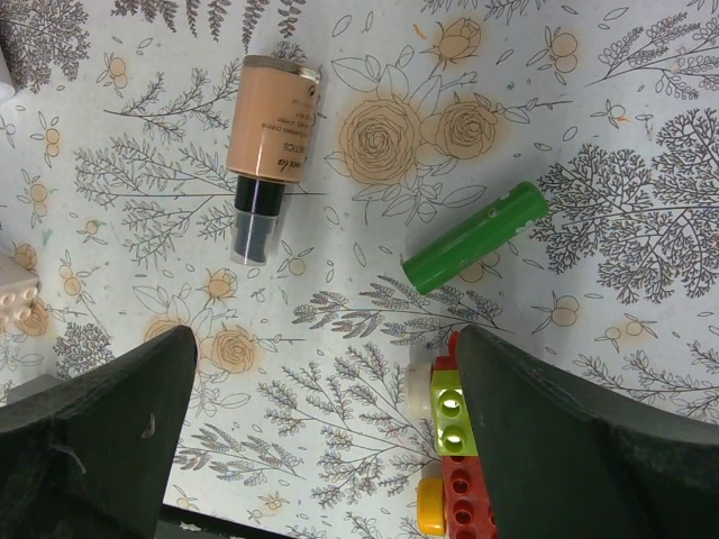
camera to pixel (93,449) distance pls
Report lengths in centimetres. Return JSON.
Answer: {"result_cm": 8.2}
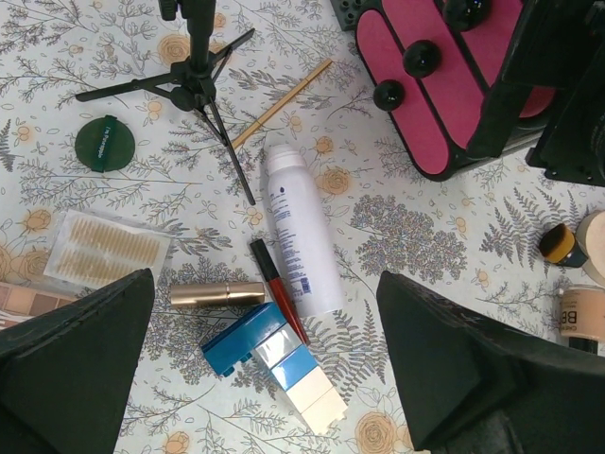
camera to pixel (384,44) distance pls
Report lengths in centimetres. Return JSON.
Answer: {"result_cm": 38.5}
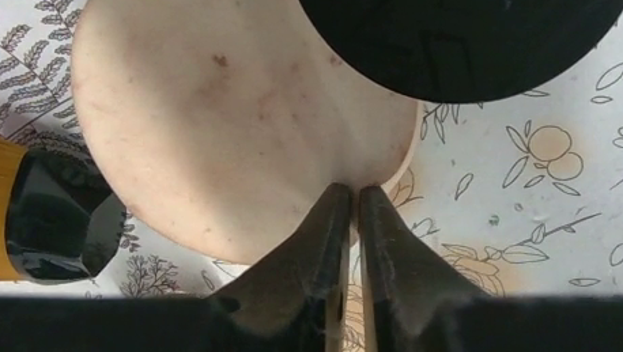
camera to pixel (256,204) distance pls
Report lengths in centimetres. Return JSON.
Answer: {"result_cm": 15.4}
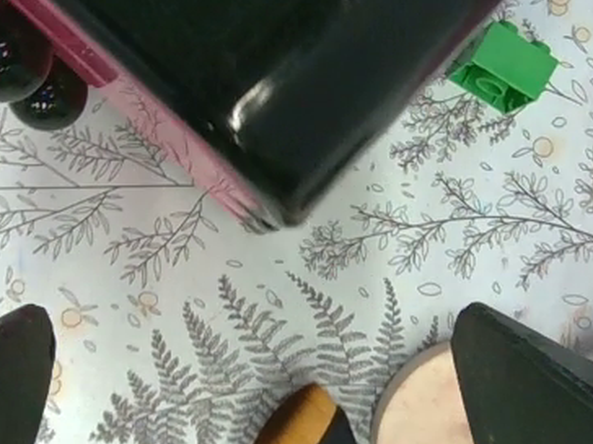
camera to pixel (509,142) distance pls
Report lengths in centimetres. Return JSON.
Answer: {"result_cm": 32.2}
